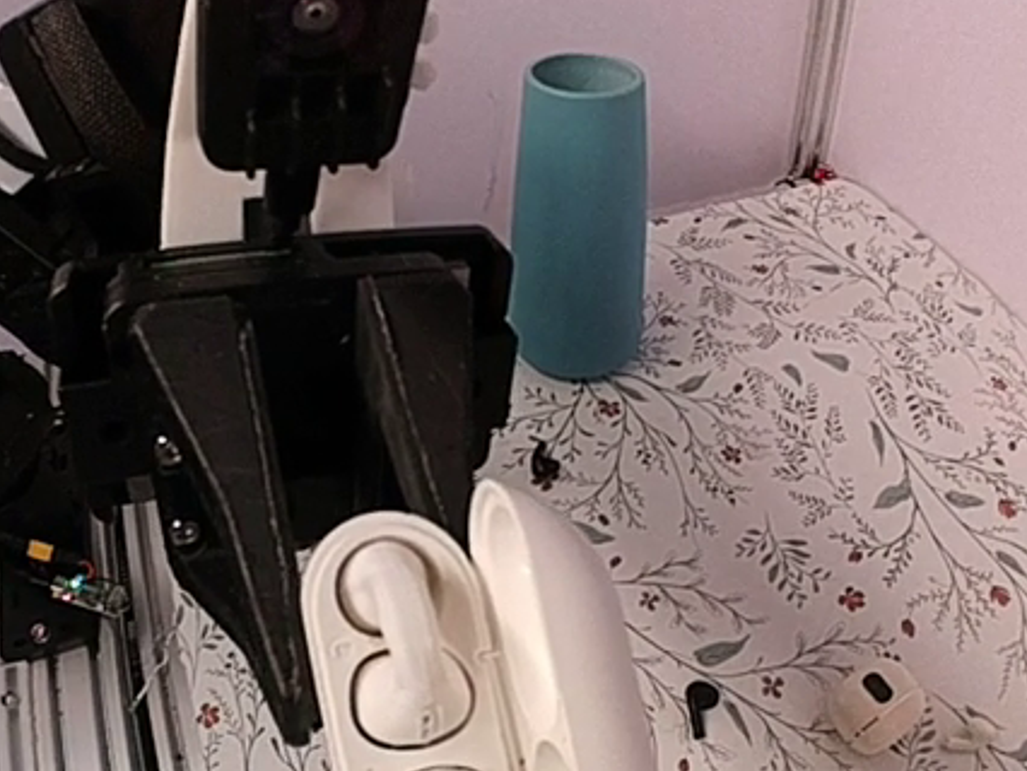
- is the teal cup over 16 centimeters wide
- No
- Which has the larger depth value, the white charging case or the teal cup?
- The teal cup
